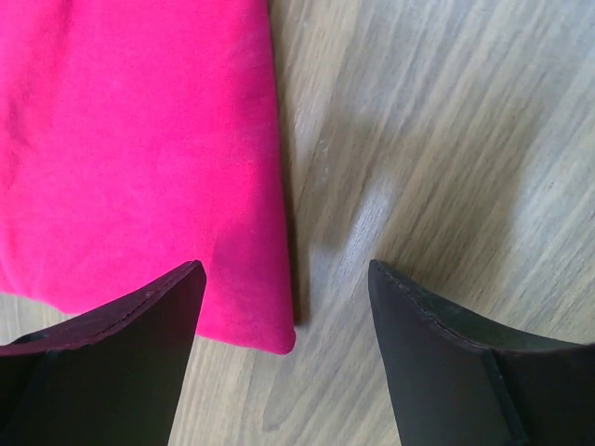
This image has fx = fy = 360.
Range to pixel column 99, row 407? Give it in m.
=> Maybe 0.074 m.
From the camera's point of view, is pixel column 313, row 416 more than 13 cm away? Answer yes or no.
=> yes
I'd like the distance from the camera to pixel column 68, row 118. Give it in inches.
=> 6.8 in, roughly.
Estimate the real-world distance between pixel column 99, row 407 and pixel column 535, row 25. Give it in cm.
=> Approximately 14.8 cm.
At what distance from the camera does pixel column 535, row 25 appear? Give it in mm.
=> 104 mm.
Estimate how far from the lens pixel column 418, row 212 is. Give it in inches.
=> Depth: 5.3 in.
